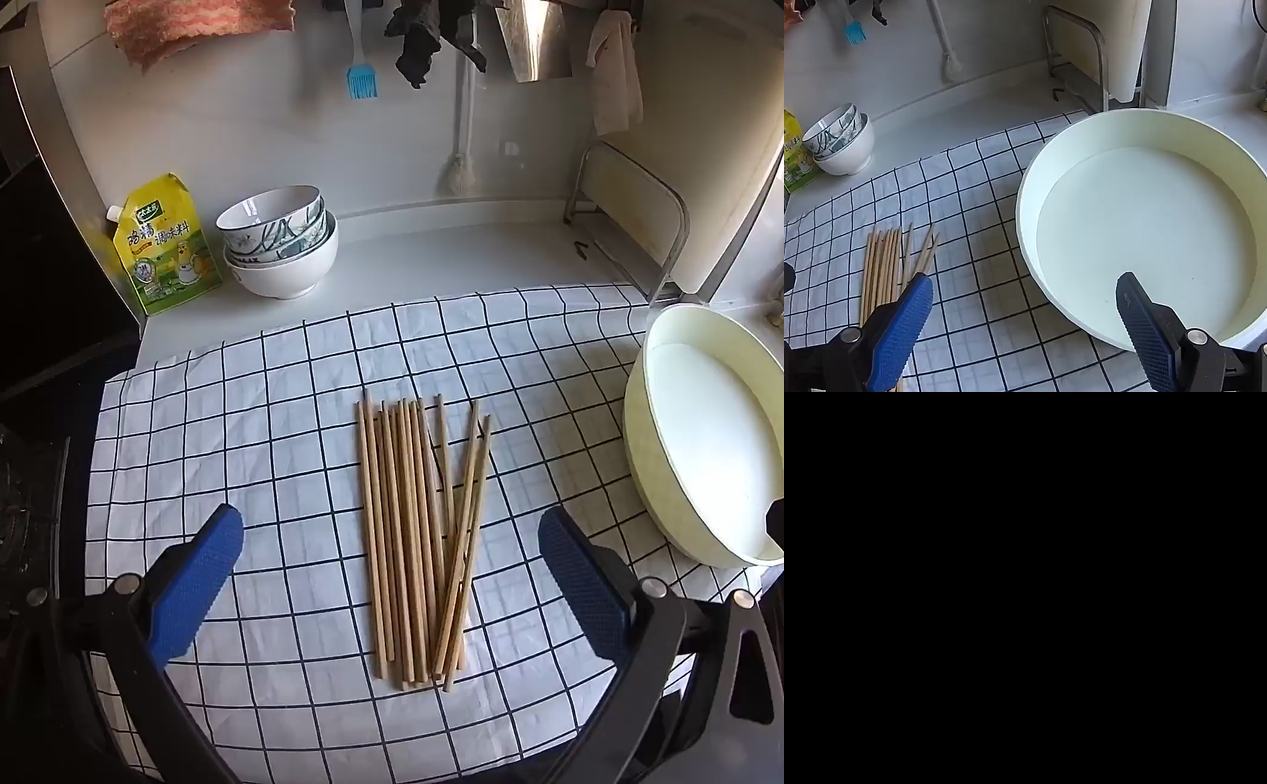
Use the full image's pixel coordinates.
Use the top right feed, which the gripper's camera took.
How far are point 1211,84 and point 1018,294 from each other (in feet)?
1.48

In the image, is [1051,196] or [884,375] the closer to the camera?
[884,375]

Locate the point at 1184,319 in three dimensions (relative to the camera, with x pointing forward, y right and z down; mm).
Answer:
(219, 150, 114)

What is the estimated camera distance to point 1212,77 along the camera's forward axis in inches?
14.65

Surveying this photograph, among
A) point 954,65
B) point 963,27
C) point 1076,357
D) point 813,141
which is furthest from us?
point 954,65

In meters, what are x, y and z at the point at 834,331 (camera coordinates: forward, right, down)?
(0.285, -0.257, 0.177)

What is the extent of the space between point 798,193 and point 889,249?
1.231 ft

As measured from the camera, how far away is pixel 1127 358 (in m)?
0.23

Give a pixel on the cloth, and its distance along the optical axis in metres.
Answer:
(977, 333), 0.272 metres

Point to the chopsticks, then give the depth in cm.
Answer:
(889, 264), 33.7 cm

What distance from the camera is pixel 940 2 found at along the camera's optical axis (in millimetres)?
406

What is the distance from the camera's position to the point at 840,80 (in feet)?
1.45

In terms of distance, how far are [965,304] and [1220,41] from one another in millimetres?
522

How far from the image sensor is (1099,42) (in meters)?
0.33

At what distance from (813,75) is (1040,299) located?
1.858 feet

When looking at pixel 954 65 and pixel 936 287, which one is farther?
pixel 954 65

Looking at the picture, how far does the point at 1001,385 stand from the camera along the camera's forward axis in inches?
9.16

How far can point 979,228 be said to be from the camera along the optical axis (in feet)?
1.17

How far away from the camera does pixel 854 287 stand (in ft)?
1.07
